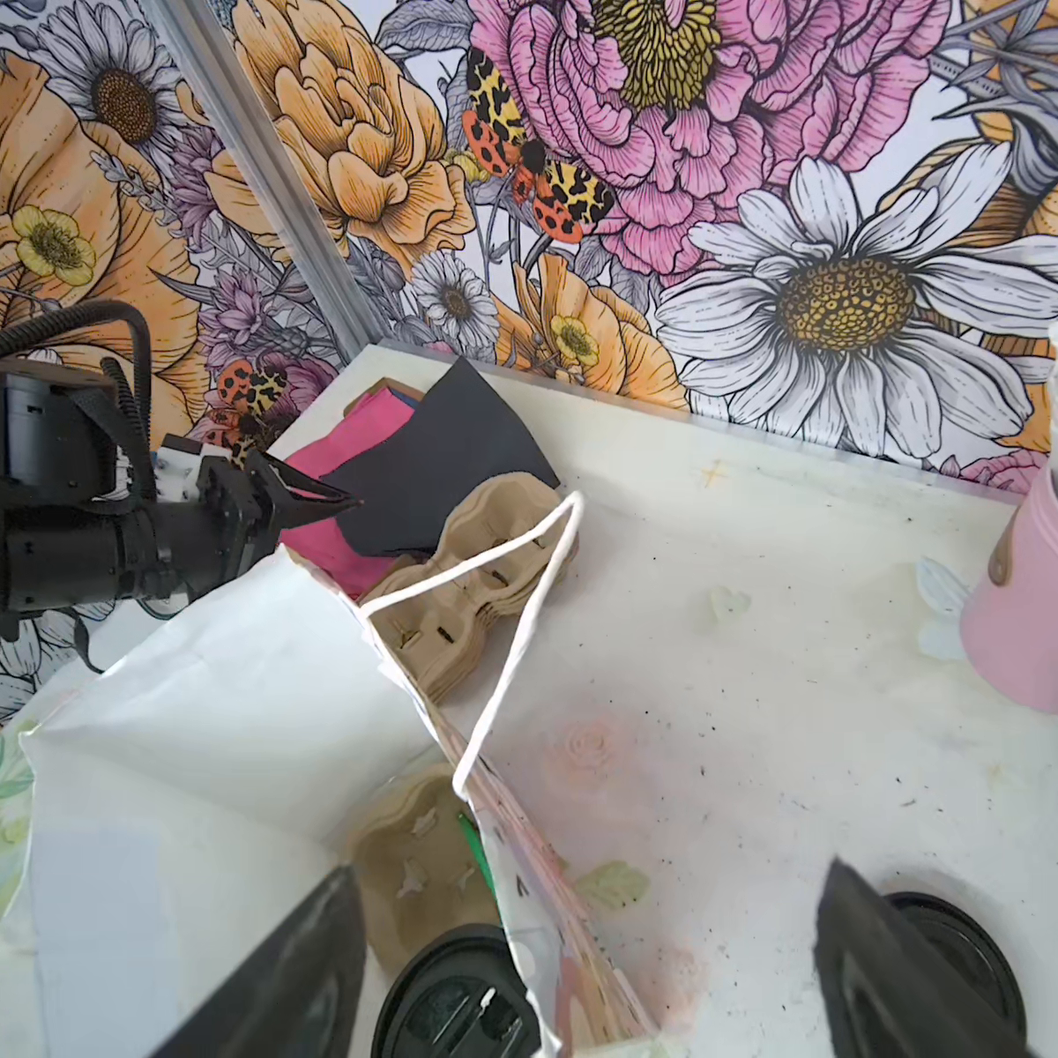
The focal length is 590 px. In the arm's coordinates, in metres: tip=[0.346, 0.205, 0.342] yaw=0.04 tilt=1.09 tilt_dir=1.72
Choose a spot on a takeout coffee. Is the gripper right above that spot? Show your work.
Takeout coffee: at (456, 999)
Where the gripper would land: (695, 979)
Gap right in the picture ≈ -0.095 m
Gap up in the picture ≈ -0.010 m
Picture right, in the arm's axes = (cos(yaw), sin(yaw)) = (cos(0.04), sin(0.04)) = (0.999, 0.040)
Picture up, in the arm's axes = (-sin(yaw), cos(yaw)) = (-0.040, 0.999)
Move = gap right · picture right + gap up · picture up = -0.095 · (0.999, 0.040) + (-0.010) · (-0.040, 0.999) = (-0.095, -0.014) m
Target = tip + move = (0.346, 0.205) + (-0.095, -0.014) = (0.251, 0.191) m
Distance to move = √((-0.095)² + (-0.014)²) = 0.096 m
Lined up (within 0.02 m)? 0.096 ≥ 0.02, so no
